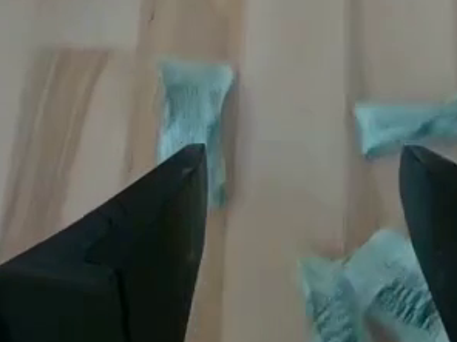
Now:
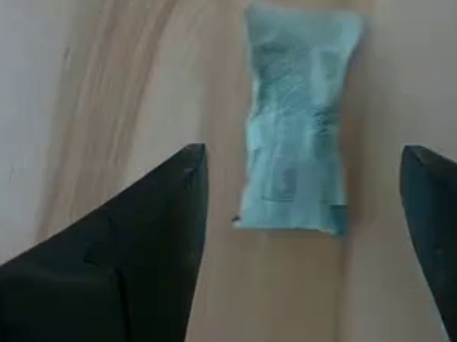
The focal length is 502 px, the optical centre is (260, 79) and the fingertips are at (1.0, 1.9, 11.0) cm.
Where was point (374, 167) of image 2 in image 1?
[241, 162]
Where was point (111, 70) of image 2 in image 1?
[60, 102]
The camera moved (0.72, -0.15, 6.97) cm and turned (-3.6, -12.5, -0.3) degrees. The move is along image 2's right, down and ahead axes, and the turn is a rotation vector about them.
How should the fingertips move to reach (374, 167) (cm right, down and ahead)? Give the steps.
Same point in image 1: (241, 162)
Lens distortion: small
With the camera's turn undone = (241, 162) rotated by (3.6, 12.5, 0.3) degrees = (351, 131)
Disparity in y = 131 - 167 = -36 px
Pixels from centre = 131 - 79 = 52 px
Depth = (focal length * move down - pixels from centre * move ahead) / disparity = (502 * (-0.15) - 52 * 6.97) / (-36) = (-75.3 - 362.44) / (-36) = -437.74 / (-36) = 12.2 cm
Right of the camera = (x - centre x) * depth / focal length = (374 - 260) * 12.2 / 502 = 2.8 cm
Down from the camera = (y - centre y) * depth / focal length = (167 - 79) * 12.2 / 502 = 2.1 cm
Offset = (right, down, depth) - fingertips = (2.8, 2.1, 12.2) - (1.0, 1.9, 11.0) = (1.8, 0.2, 1.2) cm
Between the fingers? maybe
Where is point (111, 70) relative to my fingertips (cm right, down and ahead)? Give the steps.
Same point in image 1: (60, 102)
Lens distortion: small
With the camera's turn undone = (60, 102) rotated by (3.6, 12.5, 0.3) degrees = (179, 69)
Disparity in x = 179 - 111 = 68 px
Pixels from centre = 179 - 260 = -81 px
Depth = (focal length * move right - pixels from centre * move ahead) / disparity = (502 * 0.72 - (-81) * 6.97) / 68 = (361.44 - (-564.57)) / 68 = 926.01 / 68 = 13.6 cm
Right of the camera = (x - centre x) * depth / focal length = (111 - 260) * 13.6 / 502 = -4.0 cm
Down from the camera = (y - centre y) * depth / focal length = (70 - 79) * 13.6 / 502 = -0.2 cm
Offset = (right, down, depth) - fingertips = (-4.0, -0.2, 13.6) - (1.0, 1.9, 11.0) = (-5.0, -2.1, 2.6) cm
Between the fingers? no
